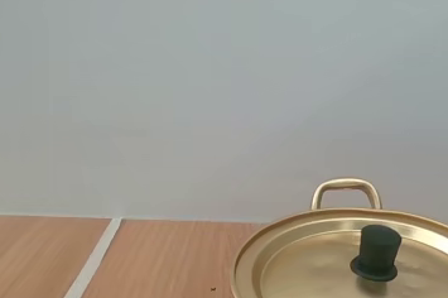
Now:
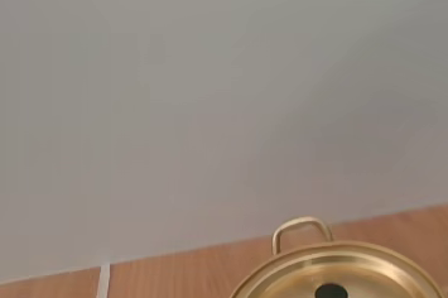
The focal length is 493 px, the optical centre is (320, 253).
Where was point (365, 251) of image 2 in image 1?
[422, 225]
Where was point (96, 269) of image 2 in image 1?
[106, 220]
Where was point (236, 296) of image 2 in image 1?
[261, 236]
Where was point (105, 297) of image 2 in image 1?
[107, 245]
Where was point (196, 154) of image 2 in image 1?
[246, 107]
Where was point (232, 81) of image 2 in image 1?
[304, 30]
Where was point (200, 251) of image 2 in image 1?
[223, 225]
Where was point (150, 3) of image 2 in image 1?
out of view
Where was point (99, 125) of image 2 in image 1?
[152, 49]
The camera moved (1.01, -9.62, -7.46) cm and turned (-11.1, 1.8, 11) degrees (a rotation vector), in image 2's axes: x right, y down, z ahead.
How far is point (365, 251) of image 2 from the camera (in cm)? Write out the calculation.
In image 1: (422, 225)
Lens distortion: small
Corrected for the turn = (422, 225) rotated by (11.1, -1.8, -11) degrees = (392, 110)
Disparity in y = 110 - 251 = -141 px
Pixels from centre = 110 - 253 = -143 px
Depth = (focal length · move down - pixels from centre · move ahead) / disparity = (493 · (-9.62) - (-143) · (-7.46)) / (-141) = (-4742.66 - 1066.78) / (-141) = -5809.44 / (-141) = 41.2 cm
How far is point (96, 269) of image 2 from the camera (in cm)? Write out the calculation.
In image 1: (106, 220)
Lens distortion: small
Corrected for the turn = (106, 220) rotated by (11.1, -1.8, -11) degrees = (70, 166)
Disparity in y = 166 - 269 = -103 px
Pixels from centre = 166 - 253 = -87 px
Depth = (focal length · move down - pixels from centre · move ahead) / disparity = (493 · (-9.62) - (-87) · (-7.46)) / (-103) = (-4742.66 - 649.02) / (-103) = -5391.68 / (-103) = 52.3 cm
